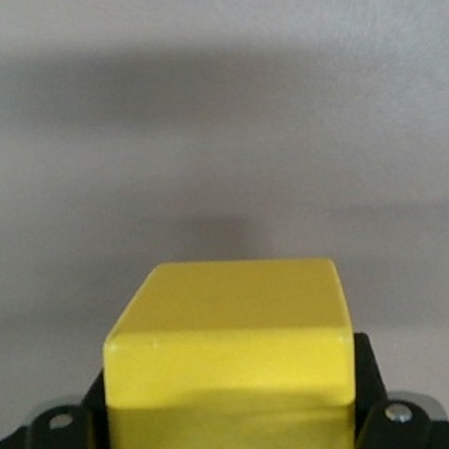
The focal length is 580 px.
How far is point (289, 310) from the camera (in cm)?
12.6
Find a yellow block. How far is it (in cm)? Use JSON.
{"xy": [227, 356], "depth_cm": 11.7}
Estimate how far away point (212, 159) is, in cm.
19.6
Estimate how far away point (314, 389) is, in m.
0.117
